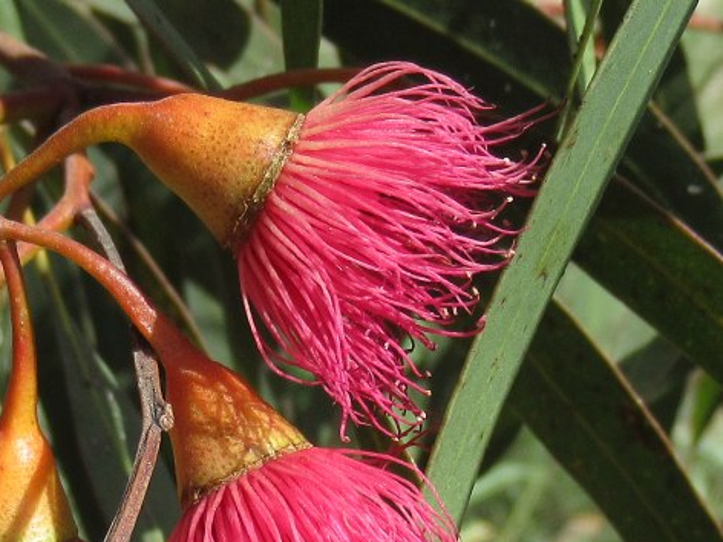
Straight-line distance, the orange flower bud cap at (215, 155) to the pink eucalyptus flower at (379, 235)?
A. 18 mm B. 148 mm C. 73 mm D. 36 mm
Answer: A.
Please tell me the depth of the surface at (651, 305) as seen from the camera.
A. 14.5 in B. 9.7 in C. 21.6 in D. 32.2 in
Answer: B.
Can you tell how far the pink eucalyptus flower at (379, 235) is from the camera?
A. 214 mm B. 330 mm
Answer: A.
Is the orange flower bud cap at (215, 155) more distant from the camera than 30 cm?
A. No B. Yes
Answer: A.
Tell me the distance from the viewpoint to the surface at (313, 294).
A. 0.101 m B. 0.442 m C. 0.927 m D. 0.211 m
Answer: D.
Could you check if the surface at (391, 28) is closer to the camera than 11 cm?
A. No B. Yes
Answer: A.
